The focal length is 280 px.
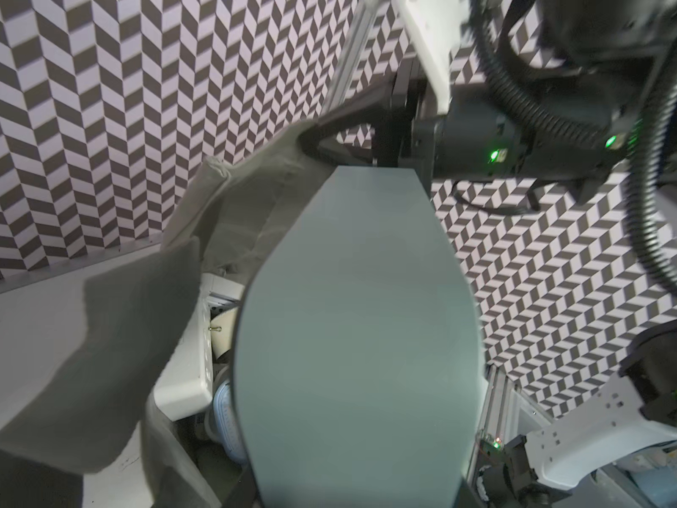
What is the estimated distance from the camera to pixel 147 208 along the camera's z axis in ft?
1.65

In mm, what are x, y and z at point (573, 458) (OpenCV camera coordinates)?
(268, 220, 332)

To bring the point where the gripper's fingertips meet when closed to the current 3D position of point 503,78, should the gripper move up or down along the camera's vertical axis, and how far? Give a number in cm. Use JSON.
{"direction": "up", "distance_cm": 14.8}

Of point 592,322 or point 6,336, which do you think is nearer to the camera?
point 6,336

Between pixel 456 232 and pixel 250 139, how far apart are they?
20.15 inches

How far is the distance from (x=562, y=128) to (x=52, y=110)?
49.0 centimetres

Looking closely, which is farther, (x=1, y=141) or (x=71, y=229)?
(x=71, y=229)

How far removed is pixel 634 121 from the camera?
0.16 metres

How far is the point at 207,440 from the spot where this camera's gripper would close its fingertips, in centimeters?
30.2

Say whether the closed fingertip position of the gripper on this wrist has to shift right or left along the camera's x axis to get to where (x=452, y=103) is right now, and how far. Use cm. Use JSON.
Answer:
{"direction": "right", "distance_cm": 7.4}

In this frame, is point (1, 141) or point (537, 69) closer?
point (537, 69)

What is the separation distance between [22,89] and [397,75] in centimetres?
39.0

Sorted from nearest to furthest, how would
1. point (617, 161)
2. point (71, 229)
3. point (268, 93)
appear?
point (617, 161) → point (71, 229) → point (268, 93)

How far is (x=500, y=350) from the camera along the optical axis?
767 mm

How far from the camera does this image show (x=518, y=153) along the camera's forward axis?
0.584 ft

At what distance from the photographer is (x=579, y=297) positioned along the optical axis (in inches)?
25.13

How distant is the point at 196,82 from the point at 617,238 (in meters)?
0.80

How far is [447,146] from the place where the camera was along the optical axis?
0.18 m

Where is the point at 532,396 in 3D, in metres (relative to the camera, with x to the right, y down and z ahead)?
(0.518, 0.359, 0.777)

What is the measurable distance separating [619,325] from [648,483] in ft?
1.08

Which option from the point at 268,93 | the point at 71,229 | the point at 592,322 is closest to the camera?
the point at 71,229

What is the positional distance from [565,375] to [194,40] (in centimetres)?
99.1

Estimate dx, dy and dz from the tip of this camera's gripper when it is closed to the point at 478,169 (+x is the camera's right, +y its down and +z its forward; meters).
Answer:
(0.094, -0.104, 0.095)

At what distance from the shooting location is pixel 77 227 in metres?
0.42

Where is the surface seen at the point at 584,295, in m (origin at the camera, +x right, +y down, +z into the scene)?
(0.524, 0.083, 0.633)

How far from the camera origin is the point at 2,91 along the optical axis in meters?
0.28

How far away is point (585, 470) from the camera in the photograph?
1.092ft
